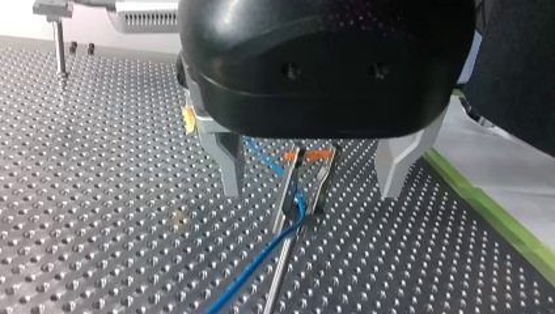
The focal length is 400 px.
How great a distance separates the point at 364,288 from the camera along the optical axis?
37.2 centimetres

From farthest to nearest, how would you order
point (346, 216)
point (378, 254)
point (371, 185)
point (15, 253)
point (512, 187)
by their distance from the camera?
point (512, 187) > point (371, 185) > point (346, 216) > point (378, 254) > point (15, 253)

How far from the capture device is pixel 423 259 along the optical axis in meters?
0.42

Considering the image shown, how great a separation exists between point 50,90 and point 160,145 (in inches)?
7.88

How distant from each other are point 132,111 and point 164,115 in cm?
4.3

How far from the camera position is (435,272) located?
16.21 inches

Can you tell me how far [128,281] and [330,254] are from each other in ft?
0.62

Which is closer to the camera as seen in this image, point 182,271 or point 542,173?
point 182,271

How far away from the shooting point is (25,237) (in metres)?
0.34

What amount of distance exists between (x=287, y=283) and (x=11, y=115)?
40.2cm

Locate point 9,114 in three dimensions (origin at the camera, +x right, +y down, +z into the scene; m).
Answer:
(-0.338, -0.068, 0.495)

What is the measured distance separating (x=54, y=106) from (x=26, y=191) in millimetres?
188

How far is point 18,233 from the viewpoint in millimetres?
342

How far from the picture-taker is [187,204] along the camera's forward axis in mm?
419

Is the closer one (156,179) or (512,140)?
(156,179)

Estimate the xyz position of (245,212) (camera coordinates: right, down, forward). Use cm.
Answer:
(-4.0, 4.7, 43.0)

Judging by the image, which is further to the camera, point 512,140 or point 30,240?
point 512,140

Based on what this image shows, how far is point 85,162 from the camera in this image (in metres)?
0.44

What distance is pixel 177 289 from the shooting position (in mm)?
327

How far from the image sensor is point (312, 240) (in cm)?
41.3

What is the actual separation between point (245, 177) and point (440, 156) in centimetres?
35.0

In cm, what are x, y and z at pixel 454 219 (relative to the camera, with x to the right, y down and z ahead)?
(21.8, 6.3, 50.4)

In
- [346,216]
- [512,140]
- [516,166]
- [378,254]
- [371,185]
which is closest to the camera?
[378,254]
